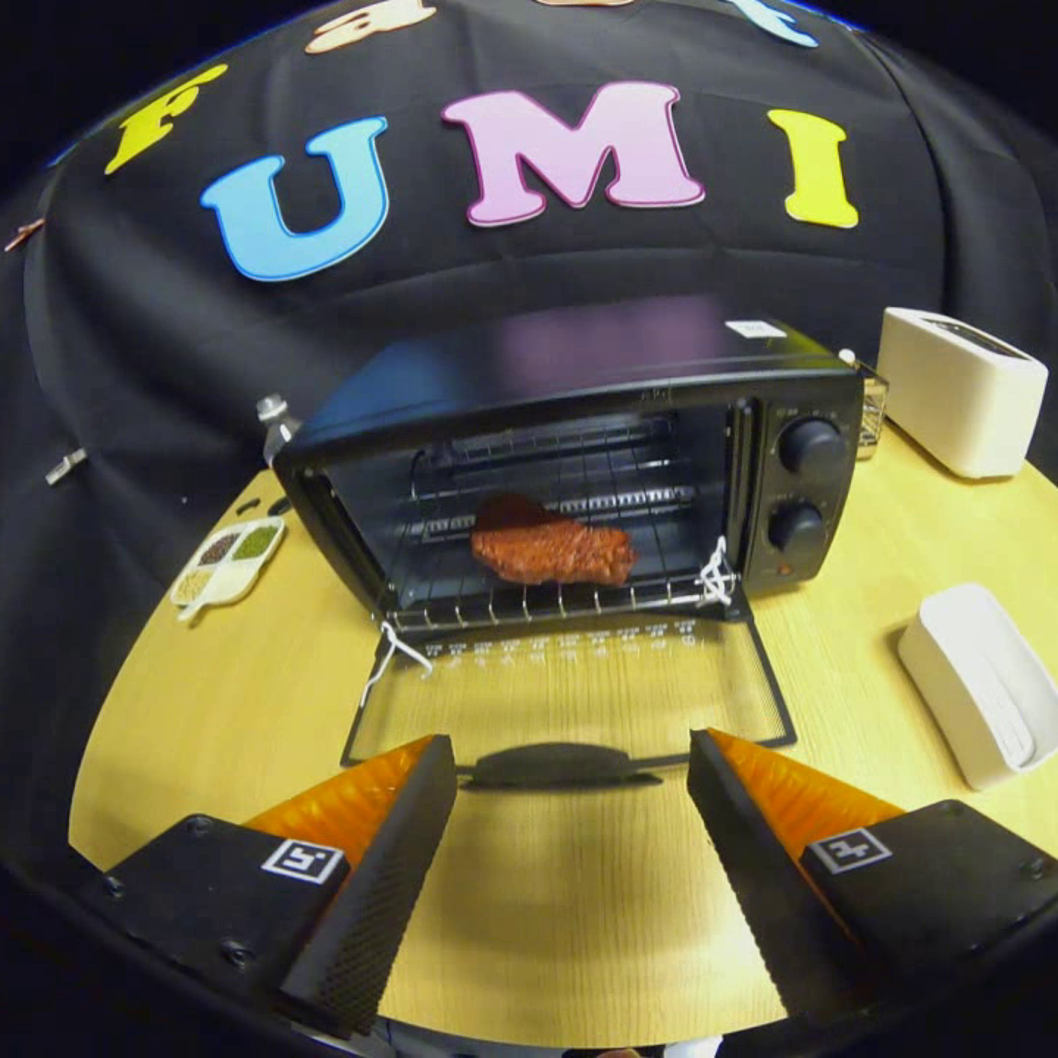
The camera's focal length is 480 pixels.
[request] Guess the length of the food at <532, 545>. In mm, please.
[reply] 99 millimeters
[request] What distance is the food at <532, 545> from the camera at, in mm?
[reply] 281 millimeters
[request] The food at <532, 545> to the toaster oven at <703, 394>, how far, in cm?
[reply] 13.7 centimeters
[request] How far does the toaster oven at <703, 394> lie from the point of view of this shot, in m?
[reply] 0.209 meters
